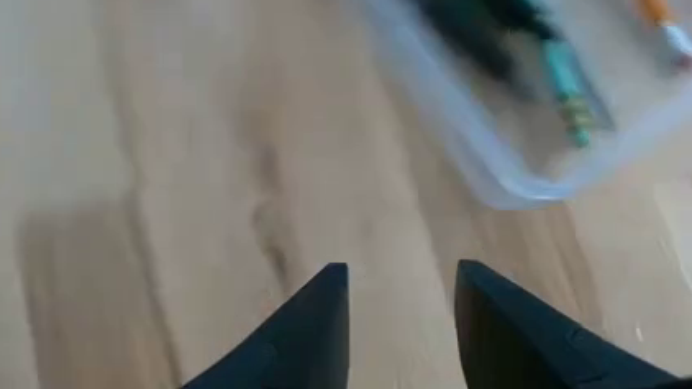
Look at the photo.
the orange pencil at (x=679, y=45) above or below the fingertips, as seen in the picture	above
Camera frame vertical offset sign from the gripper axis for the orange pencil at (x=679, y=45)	up
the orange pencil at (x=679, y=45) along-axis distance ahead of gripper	4.6 inches
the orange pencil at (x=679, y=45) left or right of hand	right
